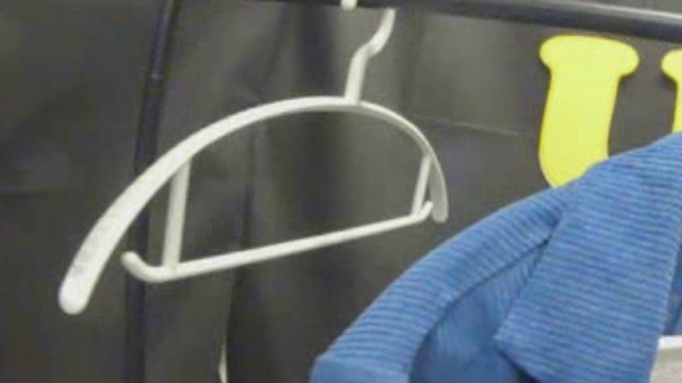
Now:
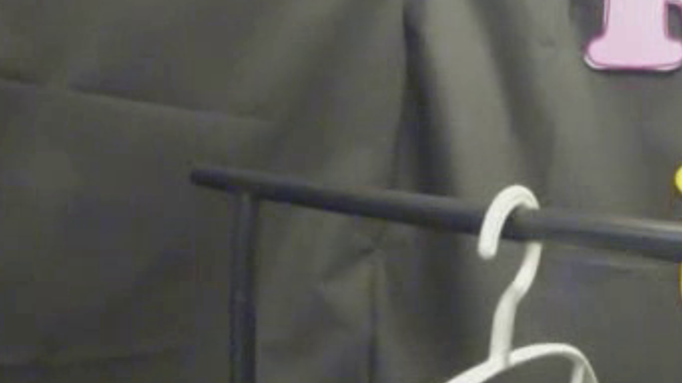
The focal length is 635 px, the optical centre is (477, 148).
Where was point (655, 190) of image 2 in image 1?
[520, 61]
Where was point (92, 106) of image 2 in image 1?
out of view
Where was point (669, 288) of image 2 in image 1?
[528, 149]
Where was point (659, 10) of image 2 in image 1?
out of view
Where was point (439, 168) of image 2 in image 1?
[322, 34]
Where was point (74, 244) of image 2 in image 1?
out of view
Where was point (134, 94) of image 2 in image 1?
out of view
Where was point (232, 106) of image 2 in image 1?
out of view
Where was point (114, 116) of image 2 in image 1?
out of view
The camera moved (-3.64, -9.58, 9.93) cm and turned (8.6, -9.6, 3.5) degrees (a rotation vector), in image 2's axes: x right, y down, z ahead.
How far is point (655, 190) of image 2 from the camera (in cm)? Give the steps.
Match in image 1: (520, 61)
Lens distortion: too large to triangulate
Depth by eye ≈ 101.6 cm
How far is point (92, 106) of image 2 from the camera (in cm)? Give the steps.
Match in image 1: out of view, so can't triangulate
Depth by eye ≈ 76.8 cm
